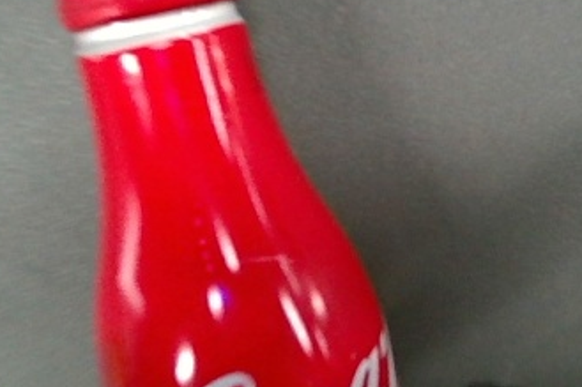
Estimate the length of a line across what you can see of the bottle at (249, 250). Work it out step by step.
Actual size ≈ 3.9 cm
Edge pixels: (98, 274), (346, 236)
Apparent size = √((346 − 98)² + (274 − 236)²) = 251 px
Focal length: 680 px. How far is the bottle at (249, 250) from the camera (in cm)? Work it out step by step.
Depth = focal length × actual size / apparent size = 680 × 3.9 / 251 = 10.6 cm
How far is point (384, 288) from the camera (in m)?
0.14
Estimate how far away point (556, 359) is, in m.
0.15
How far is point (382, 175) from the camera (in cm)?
13.7
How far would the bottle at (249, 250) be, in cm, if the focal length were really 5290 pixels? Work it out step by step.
Depth = focal length × actual size / apparent size = 5290 × 3.9 / 251 = 82.2 cm
